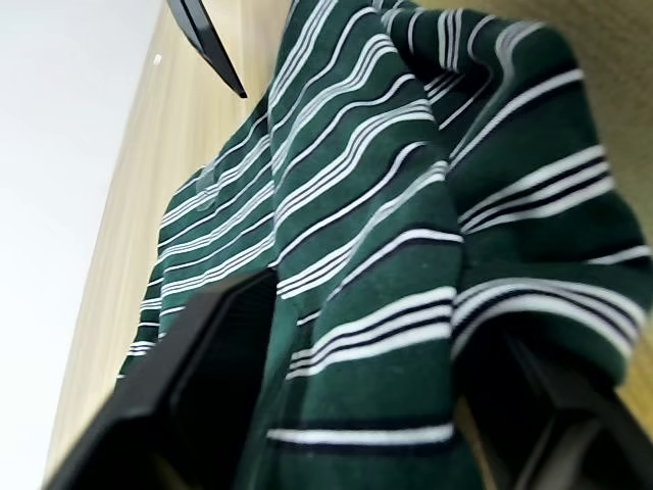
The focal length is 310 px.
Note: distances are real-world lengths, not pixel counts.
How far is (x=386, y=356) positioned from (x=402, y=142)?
7.4 centimetres

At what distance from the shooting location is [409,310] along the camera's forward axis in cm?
7.0

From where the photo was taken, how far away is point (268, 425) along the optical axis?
3.09 inches

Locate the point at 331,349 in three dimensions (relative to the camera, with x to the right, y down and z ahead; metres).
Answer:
(-0.001, 0.022, 0.078)

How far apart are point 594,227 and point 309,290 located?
9.1cm

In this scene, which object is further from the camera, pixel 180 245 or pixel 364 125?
pixel 180 245

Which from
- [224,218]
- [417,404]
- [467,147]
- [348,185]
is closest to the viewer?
[417,404]

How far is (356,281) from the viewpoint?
8.4 cm

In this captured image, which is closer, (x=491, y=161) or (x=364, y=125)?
(x=491, y=161)

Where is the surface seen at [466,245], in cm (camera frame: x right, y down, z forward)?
(3.4, -0.4, 8.0)

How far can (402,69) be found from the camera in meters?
0.121

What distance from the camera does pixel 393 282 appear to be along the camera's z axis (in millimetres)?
75

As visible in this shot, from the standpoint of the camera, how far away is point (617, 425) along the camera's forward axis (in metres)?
0.046

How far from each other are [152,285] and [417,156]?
0.885ft

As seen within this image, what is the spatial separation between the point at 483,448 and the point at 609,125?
0.299ft

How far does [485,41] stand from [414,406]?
0.110 metres

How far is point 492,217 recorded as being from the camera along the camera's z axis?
0.080 m

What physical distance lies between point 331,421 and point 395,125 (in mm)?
97

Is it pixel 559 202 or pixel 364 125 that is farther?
pixel 364 125

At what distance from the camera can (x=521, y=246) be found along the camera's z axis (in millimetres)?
75

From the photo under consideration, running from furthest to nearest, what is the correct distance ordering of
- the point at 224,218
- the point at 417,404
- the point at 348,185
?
the point at 224,218, the point at 348,185, the point at 417,404

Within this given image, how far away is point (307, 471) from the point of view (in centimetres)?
6.8

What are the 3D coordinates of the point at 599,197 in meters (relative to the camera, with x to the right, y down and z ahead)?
(0.059, -0.015, 0.070)
